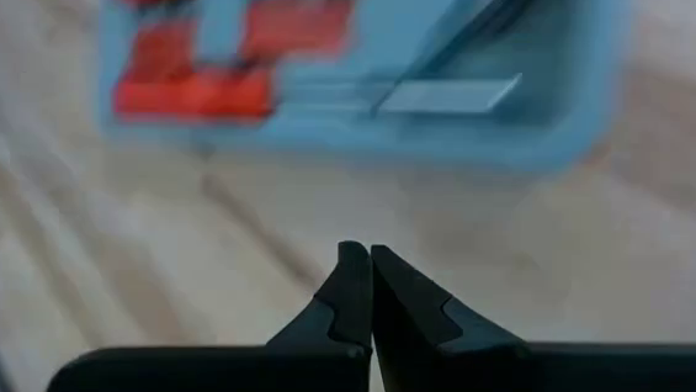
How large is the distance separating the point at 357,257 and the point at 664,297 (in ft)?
0.261

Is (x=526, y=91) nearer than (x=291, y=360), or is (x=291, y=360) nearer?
(x=291, y=360)

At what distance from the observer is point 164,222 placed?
20.0 cm

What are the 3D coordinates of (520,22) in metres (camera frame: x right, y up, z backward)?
(0.051, 0.051, -0.119)

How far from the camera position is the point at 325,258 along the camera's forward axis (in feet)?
0.503

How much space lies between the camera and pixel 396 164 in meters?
0.139

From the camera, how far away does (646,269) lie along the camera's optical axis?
10.6cm

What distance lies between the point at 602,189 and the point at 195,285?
0.169 m

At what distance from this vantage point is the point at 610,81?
109 mm

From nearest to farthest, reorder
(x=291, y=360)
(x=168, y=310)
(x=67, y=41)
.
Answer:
(x=291, y=360)
(x=168, y=310)
(x=67, y=41)

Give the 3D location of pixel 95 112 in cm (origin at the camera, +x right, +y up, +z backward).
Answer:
(-15.0, 4.9, -23.2)

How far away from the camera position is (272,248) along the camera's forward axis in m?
0.166

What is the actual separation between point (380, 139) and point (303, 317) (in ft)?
0.283

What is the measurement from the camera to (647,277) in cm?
10.5

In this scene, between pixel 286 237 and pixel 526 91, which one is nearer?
pixel 526 91

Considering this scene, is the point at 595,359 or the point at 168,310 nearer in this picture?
the point at 595,359

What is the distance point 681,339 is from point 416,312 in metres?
0.081

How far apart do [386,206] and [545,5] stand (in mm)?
77

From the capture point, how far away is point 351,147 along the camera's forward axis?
147mm

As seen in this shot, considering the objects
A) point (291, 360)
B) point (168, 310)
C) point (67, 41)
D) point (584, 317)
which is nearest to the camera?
point (291, 360)

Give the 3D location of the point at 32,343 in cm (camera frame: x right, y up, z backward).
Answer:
(-22.3, -10.4, -27.2)

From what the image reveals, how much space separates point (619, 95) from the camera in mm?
108

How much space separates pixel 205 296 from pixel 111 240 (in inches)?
3.18
